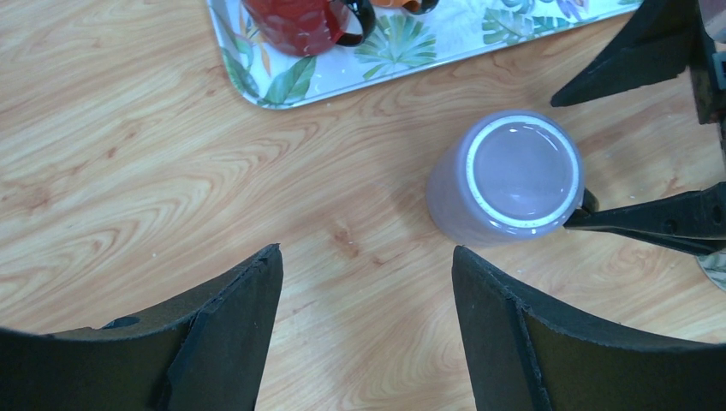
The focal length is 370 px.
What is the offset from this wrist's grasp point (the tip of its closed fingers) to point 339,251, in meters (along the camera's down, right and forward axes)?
(0.017, -0.023, 0.152)

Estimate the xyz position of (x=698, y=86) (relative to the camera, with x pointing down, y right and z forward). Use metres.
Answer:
(-0.072, 0.192, 0.214)

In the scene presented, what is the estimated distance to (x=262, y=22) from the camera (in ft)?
0.890

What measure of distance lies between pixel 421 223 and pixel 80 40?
33.7 cm

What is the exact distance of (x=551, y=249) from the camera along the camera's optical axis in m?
0.305

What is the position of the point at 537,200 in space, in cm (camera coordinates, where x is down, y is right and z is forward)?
(-0.5, 10.2, 22.4)

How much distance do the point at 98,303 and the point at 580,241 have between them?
39.5cm

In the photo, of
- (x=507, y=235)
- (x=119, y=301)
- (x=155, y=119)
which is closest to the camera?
(x=507, y=235)

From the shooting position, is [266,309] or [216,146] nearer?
[266,309]

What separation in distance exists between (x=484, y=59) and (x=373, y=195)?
0.518 ft

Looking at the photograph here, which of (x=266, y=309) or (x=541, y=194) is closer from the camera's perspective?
(x=266, y=309)

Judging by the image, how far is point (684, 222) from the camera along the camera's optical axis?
0.576ft

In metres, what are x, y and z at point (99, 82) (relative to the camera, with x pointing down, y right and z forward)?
(-0.109, -0.233, 0.317)

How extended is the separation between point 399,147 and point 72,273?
0.285m

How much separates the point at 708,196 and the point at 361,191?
0.215 meters

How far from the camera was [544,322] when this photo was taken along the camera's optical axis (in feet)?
0.248

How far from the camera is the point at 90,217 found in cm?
30.1

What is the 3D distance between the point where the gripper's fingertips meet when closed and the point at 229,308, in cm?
6.8

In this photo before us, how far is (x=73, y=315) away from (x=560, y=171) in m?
0.374

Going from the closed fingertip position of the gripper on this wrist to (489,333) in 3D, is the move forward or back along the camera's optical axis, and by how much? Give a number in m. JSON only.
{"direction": "back", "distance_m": 0.046}

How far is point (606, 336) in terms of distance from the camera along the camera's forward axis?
6.5 cm

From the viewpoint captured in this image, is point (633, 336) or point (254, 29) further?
point (254, 29)

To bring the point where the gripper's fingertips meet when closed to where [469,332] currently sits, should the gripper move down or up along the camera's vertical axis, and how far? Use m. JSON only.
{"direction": "down", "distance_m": 0.023}

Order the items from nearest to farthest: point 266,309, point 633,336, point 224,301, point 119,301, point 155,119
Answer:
1. point 633,336
2. point 224,301
3. point 266,309
4. point 119,301
5. point 155,119

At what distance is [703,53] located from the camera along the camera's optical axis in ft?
0.652

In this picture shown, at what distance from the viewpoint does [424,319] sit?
296 millimetres

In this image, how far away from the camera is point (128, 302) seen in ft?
0.959
